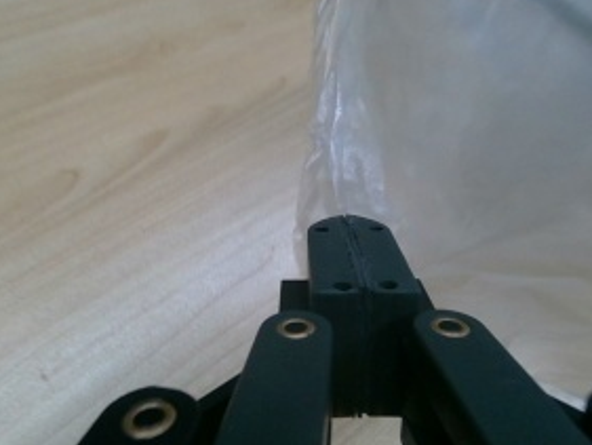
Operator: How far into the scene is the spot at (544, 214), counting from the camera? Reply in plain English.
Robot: The camera is separated from the spot at (544, 214) by 26.3 cm.
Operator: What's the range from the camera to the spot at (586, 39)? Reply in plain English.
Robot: From where the picture was taken, the spot at (586, 39) is about 37.2 cm away.
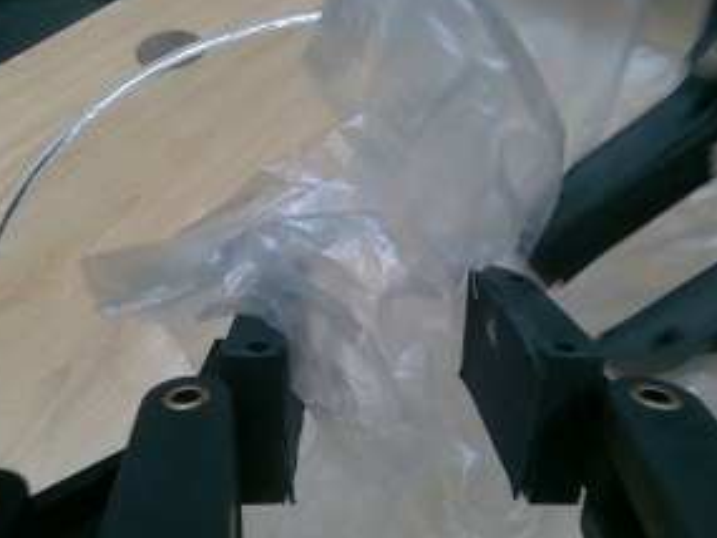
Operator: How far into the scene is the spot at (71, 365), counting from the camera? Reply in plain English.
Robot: The camera is separated from the spot at (71, 365) by 25.5 cm.
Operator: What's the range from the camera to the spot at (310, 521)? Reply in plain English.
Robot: From where the picture was taken, the spot at (310, 521) is about 21.9 cm away.
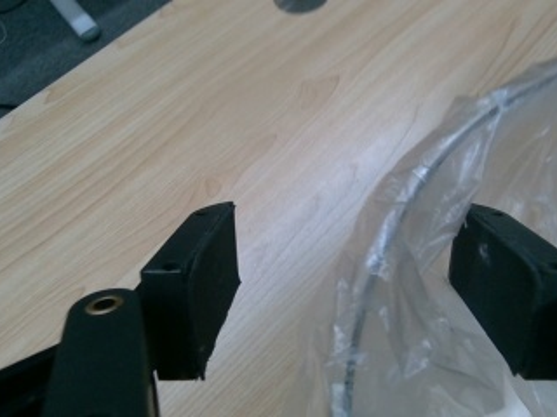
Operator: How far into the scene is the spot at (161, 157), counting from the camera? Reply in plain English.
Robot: The camera is separated from the spot at (161, 157) by 28.4 cm.
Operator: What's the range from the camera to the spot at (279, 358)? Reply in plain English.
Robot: From where the picture was taken, the spot at (279, 358) is about 21.5 cm away.
